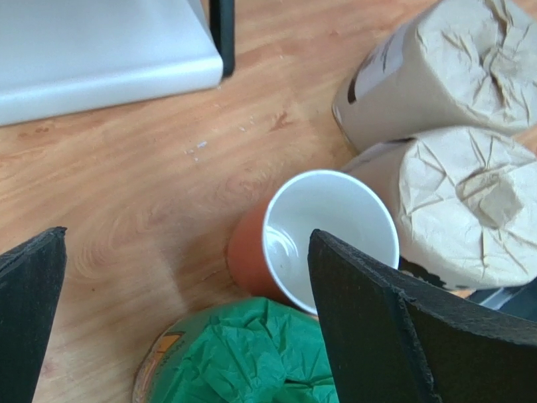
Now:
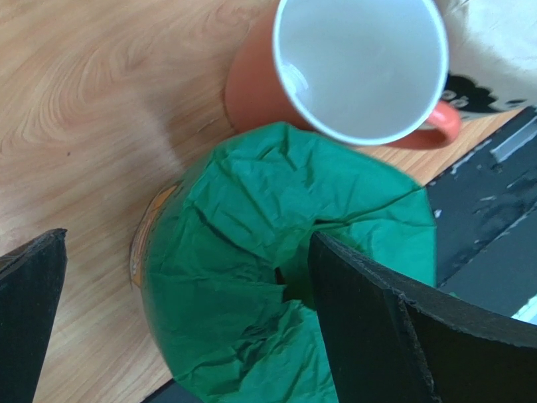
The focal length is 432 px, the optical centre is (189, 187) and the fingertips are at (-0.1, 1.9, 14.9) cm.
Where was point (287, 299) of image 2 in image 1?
out of view
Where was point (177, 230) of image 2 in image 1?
[175, 378]
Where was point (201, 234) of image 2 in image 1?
[194, 384]
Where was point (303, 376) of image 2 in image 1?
out of view
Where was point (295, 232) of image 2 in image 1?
[269, 389]
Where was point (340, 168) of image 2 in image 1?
[308, 338]
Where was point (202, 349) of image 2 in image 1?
out of view
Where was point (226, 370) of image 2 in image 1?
out of view
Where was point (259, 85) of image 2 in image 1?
[251, 255]
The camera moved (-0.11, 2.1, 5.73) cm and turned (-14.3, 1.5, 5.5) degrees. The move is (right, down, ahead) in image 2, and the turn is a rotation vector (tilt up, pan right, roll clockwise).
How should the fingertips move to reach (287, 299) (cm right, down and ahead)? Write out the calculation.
Match in image 1: out of view, so can't triangulate
Depth ≈ 14.5 cm
Right of the camera = (x − centre x) × depth / focal length = (287 − 189) × 14.5 / 432 = 3.3 cm
Down from the camera = (y − centre y) × depth / focal length = (299 − 187) × 14.5 / 432 = 3.8 cm
From the fingertips = (right, down, depth) − fingertips = (3.3, 3.8, 14.5) − (-0.1, 1.9, 14.9) = (3.4, 1.9, -0.4) cm
Between the fingers? maybe
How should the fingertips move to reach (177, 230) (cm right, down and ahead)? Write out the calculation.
Match in image 1: (175, 378)
Lens distortion: small
Corrected for the turn = (175, 378) rotated by (14.3, -1.5, -5.5) degrees = (177, 261)
Disparity in y = 261 − 230 = 31 px
Pixels from centre = 261 − 187 = 74 px
Depth = (focal length × move down − pixels from centre × move ahead) / disparity = (432 × 2.1 − 74 × 5.73) / 31 = (907.2 − 424.02) / 31 = 483.18 / 31 = 15.6 cm
Right of the camera = (x − centre x) × depth / focal length = (177 − 189) × 15.6 / 432 = -0.4 cm
Down from the camera = (y − centre y) × depth / focal length = (230 − 187) × 15.6 / 432 = 1.6 cm
From the fingertips = (right, down, depth) − fingertips = (-0.4, 1.6, 15.6) − (-0.1, 1.9, 14.9) = (-0.3, -0.3, 0.7) cm
Between the fingers? maybe
